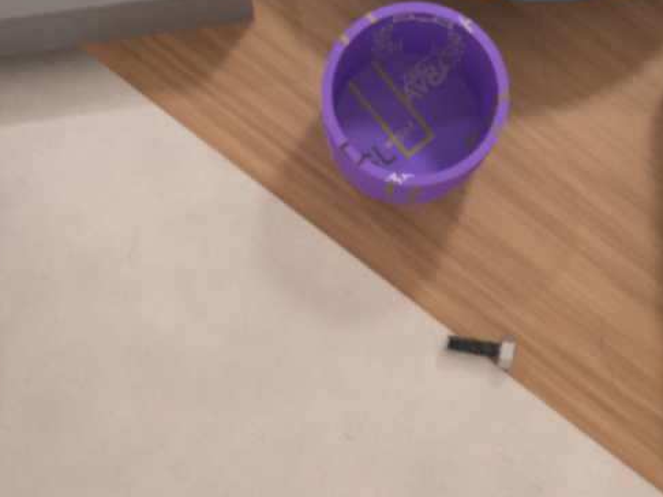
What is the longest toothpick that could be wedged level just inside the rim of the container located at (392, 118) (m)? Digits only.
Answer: 0.052
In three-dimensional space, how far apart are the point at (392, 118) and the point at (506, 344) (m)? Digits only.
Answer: 0.085
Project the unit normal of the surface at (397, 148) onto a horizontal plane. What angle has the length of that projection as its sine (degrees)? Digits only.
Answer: 0
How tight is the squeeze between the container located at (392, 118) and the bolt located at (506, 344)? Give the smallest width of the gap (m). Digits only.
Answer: 0.045
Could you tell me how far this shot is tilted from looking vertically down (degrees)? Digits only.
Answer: 9
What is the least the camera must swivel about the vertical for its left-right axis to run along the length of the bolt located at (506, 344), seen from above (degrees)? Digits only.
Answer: 9
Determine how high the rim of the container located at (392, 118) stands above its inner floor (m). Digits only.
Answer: 0.038
